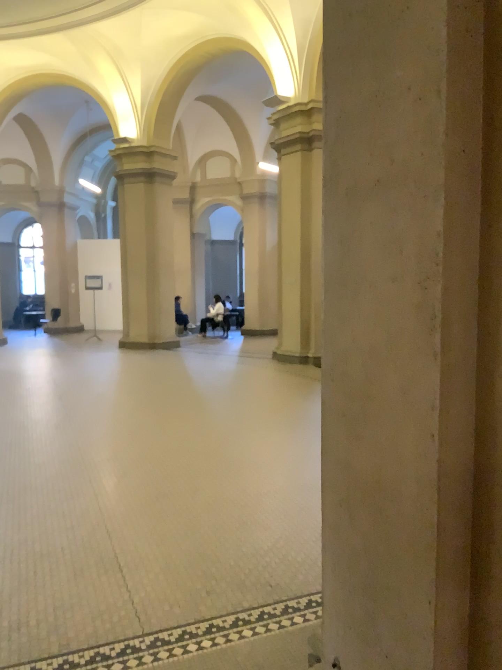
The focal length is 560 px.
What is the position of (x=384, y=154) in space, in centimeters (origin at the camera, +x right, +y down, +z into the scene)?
(33, -43, 140)

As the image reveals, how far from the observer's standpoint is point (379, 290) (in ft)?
4.71

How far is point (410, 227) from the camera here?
132 cm

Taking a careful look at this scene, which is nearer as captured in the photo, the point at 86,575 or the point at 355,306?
the point at 355,306

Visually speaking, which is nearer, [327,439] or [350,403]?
[350,403]

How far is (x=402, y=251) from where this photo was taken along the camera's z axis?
1.34 metres

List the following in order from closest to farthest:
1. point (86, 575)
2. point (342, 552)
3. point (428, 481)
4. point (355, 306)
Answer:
point (428, 481) → point (355, 306) → point (342, 552) → point (86, 575)

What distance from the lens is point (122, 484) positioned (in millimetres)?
4230

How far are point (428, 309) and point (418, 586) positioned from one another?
66 cm

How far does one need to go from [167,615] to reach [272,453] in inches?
97.5

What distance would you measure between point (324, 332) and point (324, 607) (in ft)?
2.84

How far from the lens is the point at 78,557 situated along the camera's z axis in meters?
3.10

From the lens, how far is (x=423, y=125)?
4.12ft

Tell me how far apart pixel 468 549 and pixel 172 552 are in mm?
2216

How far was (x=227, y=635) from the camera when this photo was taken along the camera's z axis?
95.5 inches

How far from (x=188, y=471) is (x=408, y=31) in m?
3.81

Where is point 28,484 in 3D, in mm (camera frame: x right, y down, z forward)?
(-1664, 1177, 4223)

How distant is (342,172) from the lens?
1591 millimetres

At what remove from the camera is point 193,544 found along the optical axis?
10.7ft

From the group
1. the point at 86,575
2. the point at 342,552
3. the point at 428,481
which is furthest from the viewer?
the point at 86,575

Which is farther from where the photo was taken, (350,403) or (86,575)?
(86,575)

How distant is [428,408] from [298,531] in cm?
239

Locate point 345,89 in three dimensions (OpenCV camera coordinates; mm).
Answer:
(266, -665, 1565)
